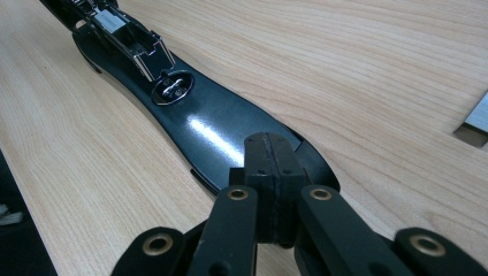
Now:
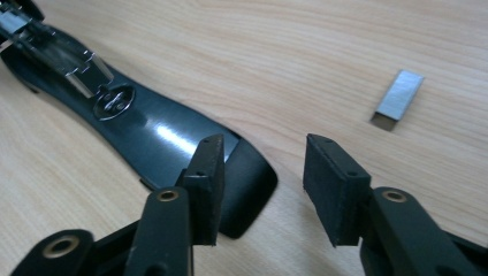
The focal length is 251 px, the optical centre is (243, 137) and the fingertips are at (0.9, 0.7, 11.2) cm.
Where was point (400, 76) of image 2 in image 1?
out of view
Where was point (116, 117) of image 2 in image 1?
[173, 104]
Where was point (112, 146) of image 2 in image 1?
[166, 133]
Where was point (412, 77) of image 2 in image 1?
out of view
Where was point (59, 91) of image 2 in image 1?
[120, 73]
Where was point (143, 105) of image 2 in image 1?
[201, 94]
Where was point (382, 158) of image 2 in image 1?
[468, 177]
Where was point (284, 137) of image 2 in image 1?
[348, 141]
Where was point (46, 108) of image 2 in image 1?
[106, 89]
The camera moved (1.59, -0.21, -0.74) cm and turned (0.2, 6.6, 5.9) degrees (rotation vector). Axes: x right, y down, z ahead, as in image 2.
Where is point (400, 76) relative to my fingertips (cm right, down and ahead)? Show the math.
Same point in image 1: out of view, so can't triangulate
Estimated depth ≈ 14.0 cm
Right of the camera = (x − centre x) × depth ÷ focal length = (400 − 243) × 14.0 ÷ 251 = 8.8 cm
Down from the camera = (y − centre y) × depth ÷ focal length = (76 − 137) × 14.0 ÷ 251 = -3.4 cm
Offset = (right, down, depth) − fingertips = (8.8, -3.4, 14.0) − (0.9, 0.7, 11.2) = (7.9, -4.1, 2.8) cm
Is that point where the fingertips would close? no
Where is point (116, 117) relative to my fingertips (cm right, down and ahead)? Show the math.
Same point in image 1: (173, 104)
Lens distortion: small
Without the rotation = (173, 104) rotated by (-0.2, -6.6, -5.9) degrees = (138, 113)
Shift in x = 138 − 116 = 22 px
Pixels from centre = 138 − 243 = -105 px
Depth = (focal length × move right − pixels from centre × move ahead) ÷ shift = (251 × 1.59 − (-105) × (-0.74)) ÷ 22 = (399.09 − 77.7) ÷ 22 = 321.39 ÷ 22 = 14.6 cm
Right of the camera = (x − centre x) × depth ÷ focal length = (116 − 243) × 14.6 ÷ 251 = -7.4 cm
Down from the camera = (y − centre y) × depth ÷ focal length = (117 − 137) × 14.6 ÷ 251 = -1.2 cm
Offset = (right, down, depth) − fingertips = (-7.4, -1.2, 14.6) − (0.9, 0.7, 11.2) = (-8.3, -1.9, 3.4) cm
Is that point where the fingertips would close? no
